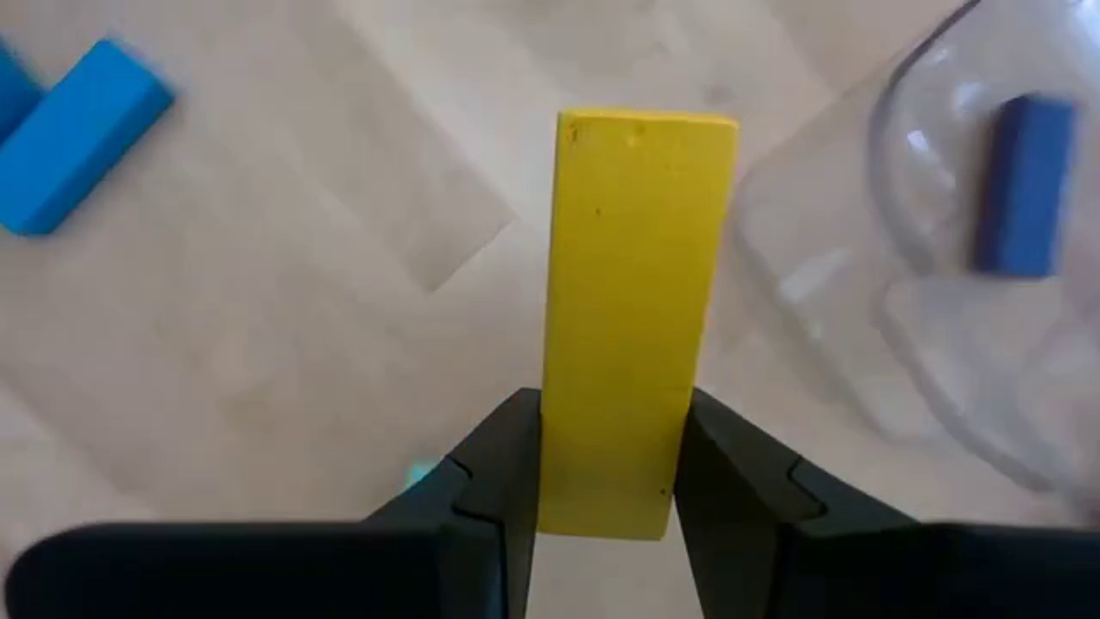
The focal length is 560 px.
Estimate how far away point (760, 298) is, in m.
0.244
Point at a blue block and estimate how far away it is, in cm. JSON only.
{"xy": [93, 114], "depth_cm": 20.1}
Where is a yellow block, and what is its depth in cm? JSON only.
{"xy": [643, 177], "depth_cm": 7.8}
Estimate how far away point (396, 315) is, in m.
0.229
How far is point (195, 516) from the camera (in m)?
0.223
